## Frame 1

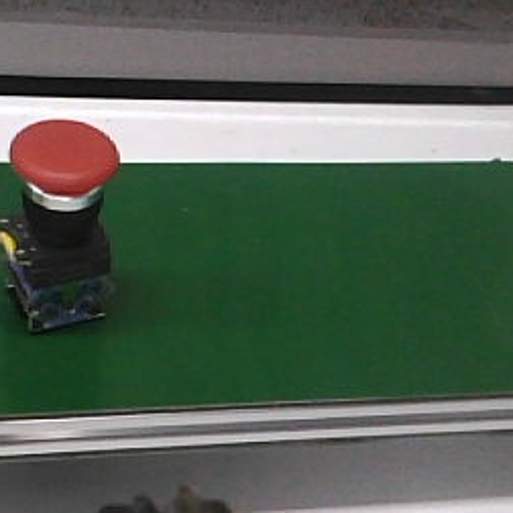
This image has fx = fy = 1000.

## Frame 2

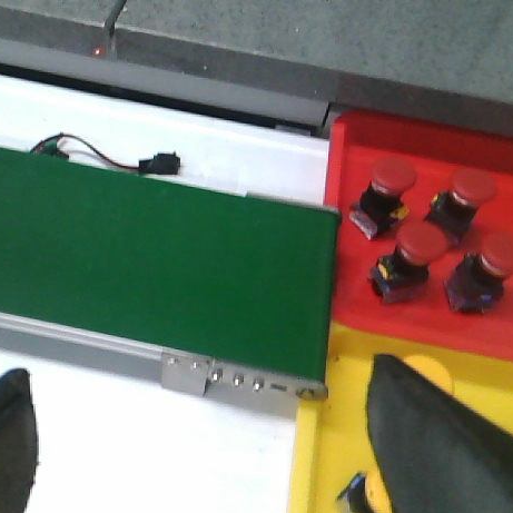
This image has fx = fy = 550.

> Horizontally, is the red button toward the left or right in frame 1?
left
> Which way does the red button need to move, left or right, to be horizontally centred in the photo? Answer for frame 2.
left
